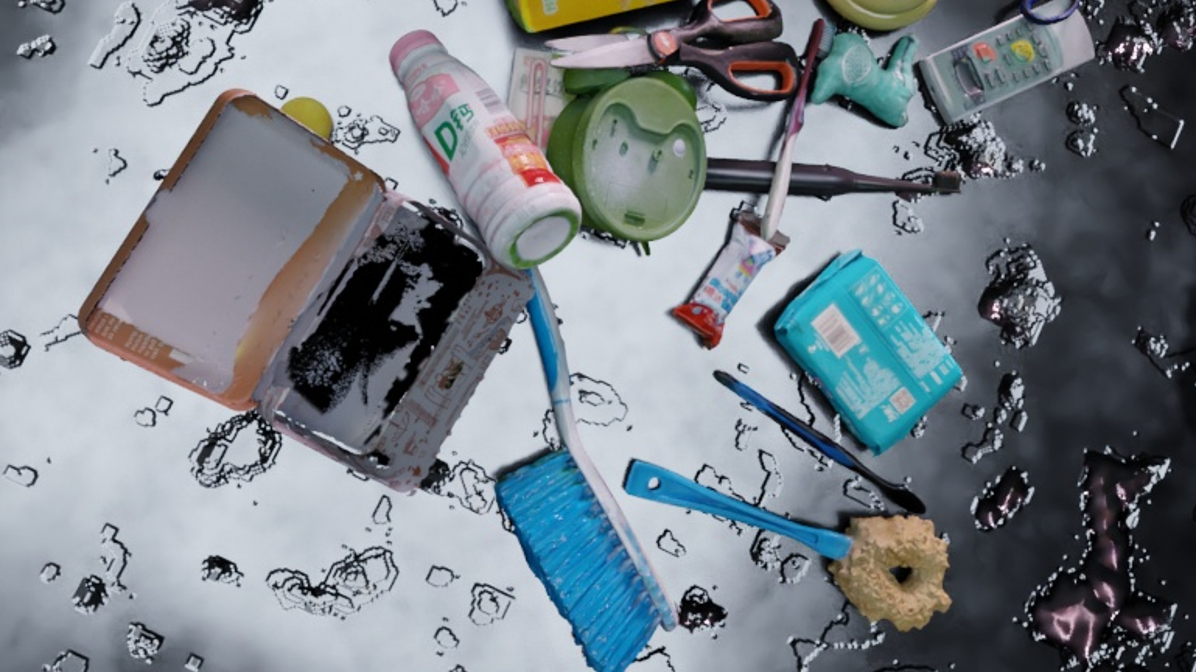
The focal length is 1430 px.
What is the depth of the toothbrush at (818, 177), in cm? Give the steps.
Opposite edges: (705, 173), (960, 189)
True size across the view ≈ 19.3 cm
Size in pixels = √((960 - 705)² + (189 - 173)²) = 256 px
Depth = focal length · true size / size in pixels = 1430 · 19.3 / 256 = 107.8 cm
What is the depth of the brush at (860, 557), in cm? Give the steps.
Opposite edges: (623, 479), (947, 594)
True size across the view ≈ 25.2 cm
Size in pixels = √((947 - 623)² + (594 - 479)²) = 344 px
Depth = focal length · true size / size in pixels = 1430 · 25.2 / 344 = 104.8 cm
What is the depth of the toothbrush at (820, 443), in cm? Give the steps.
Opposite edges: (715, 370), (925, 513)
True size across the view ≈ 19.0 cm
Size in pixels = √((925 - 715)² + (513 - 370)²) = 254 px
Depth = focal length · true size / size in pixels = 1430 · 19.0 / 254 = 107.0 cm
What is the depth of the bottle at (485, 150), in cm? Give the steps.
Opposite edges: (405, 35), (555, 256)
True size across the view ≈ 18.6 cm
Size in pixels = √((555 - 405)² + (256 - 35)²) = 267 px
Depth = focal length · true size / size in pixels = 1430 · 18.6 / 267 = 99.6 cm
